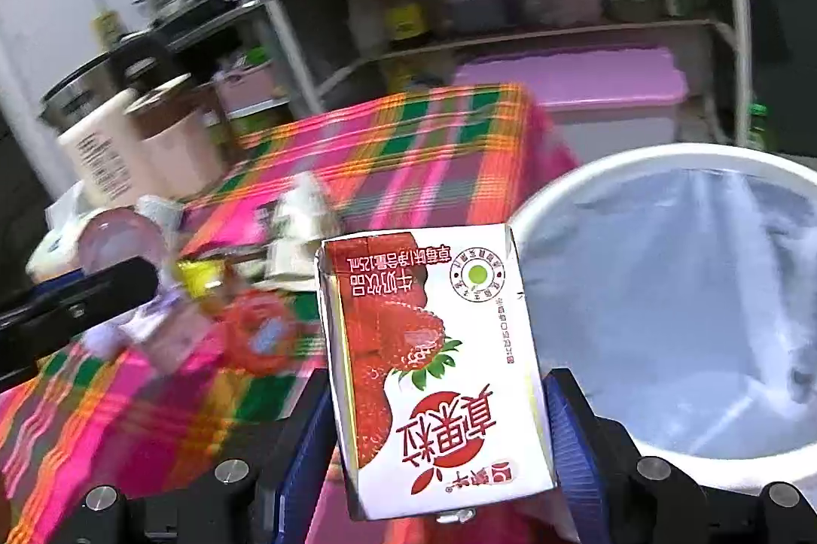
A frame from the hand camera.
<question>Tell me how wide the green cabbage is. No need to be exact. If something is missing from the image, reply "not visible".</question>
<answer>not visible</answer>
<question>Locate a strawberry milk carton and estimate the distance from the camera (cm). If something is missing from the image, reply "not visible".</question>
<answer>column 437, row 369, 10 cm</answer>
